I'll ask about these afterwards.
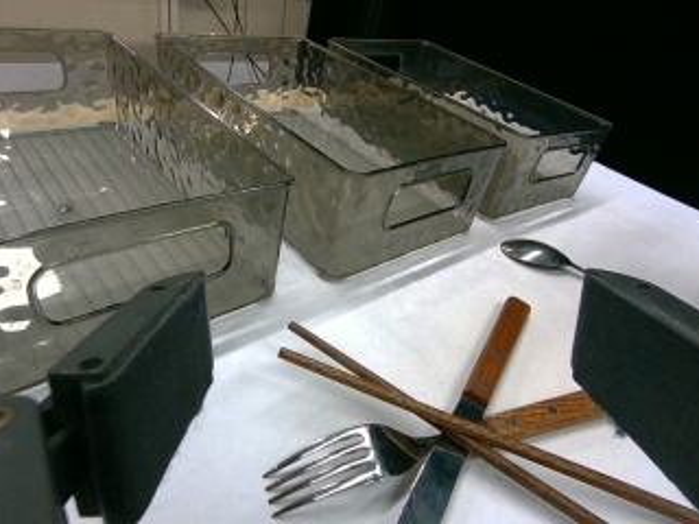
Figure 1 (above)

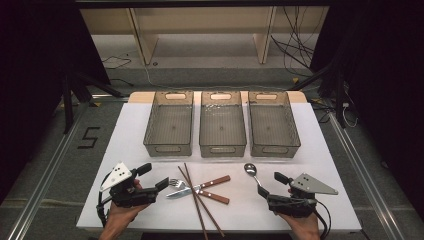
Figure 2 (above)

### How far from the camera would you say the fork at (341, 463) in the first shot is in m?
0.19 m

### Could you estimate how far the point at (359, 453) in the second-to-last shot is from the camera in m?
0.19 m

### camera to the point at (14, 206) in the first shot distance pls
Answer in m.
0.30 m

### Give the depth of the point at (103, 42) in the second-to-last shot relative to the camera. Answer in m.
0.37 m

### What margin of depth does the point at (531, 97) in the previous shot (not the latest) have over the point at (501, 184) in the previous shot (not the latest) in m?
0.10 m

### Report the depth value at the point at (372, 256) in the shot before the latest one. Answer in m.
0.31 m

